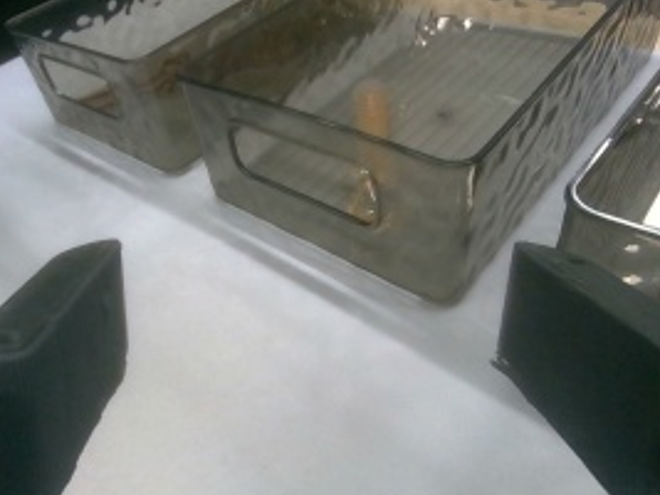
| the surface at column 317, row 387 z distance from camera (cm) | 21.4 |
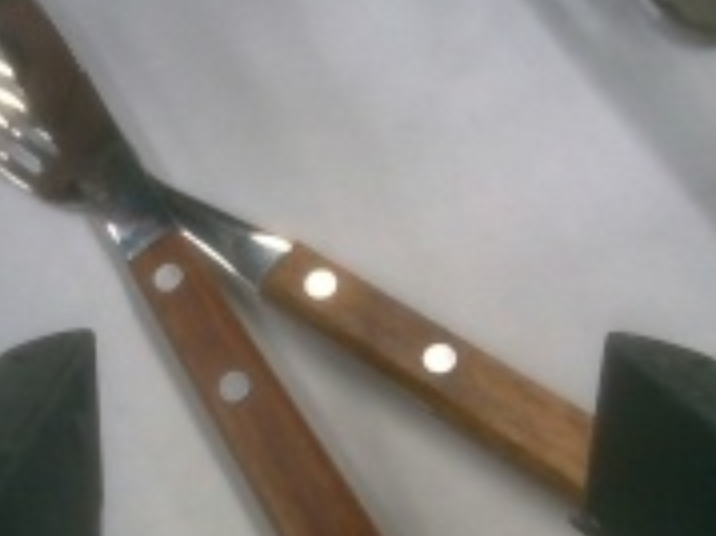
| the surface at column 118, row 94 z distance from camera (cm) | 20.9 |
